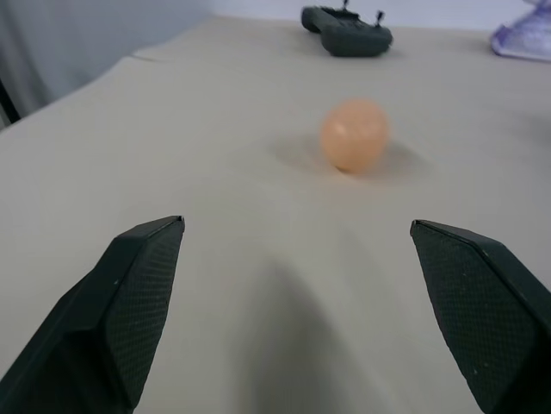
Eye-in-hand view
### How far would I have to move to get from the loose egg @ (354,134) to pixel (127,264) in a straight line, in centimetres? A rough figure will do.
Straight line: 16 centimetres.

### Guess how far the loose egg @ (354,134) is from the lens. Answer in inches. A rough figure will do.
It's about 8 inches away.

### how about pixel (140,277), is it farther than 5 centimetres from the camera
yes

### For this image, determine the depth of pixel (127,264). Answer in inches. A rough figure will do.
Maybe 3 inches.

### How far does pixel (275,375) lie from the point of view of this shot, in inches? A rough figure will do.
Somewhere near 4 inches.

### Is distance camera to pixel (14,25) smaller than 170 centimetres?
yes

